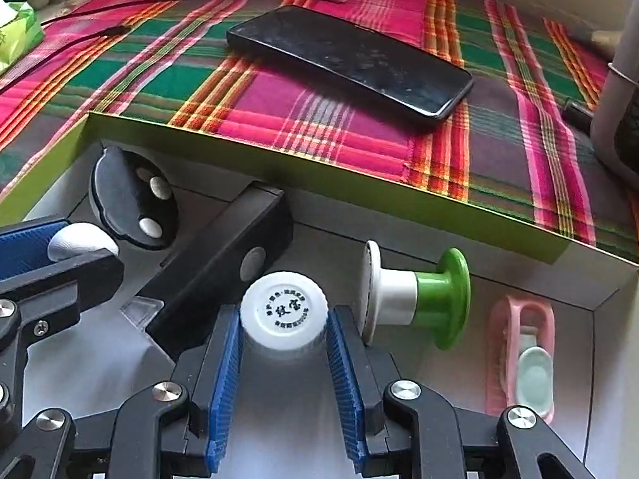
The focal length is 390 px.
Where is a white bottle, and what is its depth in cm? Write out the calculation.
Position in the image: (284, 314)
Opposite edges: (284, 272), (284, 363)
Apparent span = 363 - 272 = 91 px
Physical span: about 2.8 cm
Distance = focal length * physical span / apparent span = 390 * 2.8 / 91 = 12.0 cm
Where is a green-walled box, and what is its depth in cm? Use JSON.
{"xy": [315, 182], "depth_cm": 13.4}
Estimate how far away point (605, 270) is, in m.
0.105
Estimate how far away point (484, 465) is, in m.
0.063
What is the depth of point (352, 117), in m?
0.198
